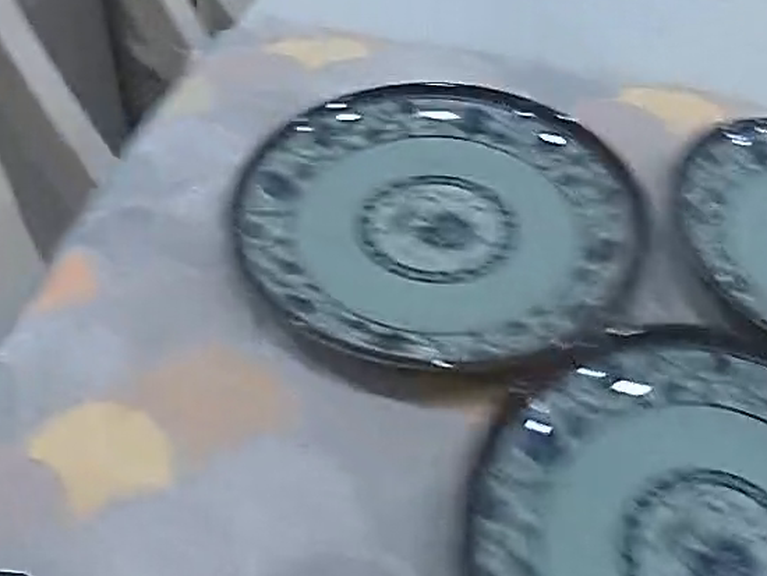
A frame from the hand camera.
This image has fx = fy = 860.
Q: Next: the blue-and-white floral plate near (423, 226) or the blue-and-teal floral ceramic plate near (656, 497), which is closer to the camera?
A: Checking the blue-and-white floral plate near (423, 226) against the blue-and-teal floral ceramic plate near (656, 497), the one with less depth is the blue-and-teal floral ceramic plate.
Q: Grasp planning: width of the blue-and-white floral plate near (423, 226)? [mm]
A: The span of the blue-and-white floral plate near (423, 226) from edge to edge is 170 mm.
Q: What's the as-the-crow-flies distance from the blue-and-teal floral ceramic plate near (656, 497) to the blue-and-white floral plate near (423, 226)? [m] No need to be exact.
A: The straight-line distance between the blue-and-teal floral ceramic plate near (656, 497) and the blue-and-white floral plate near (423, 226) is 0.15 m.
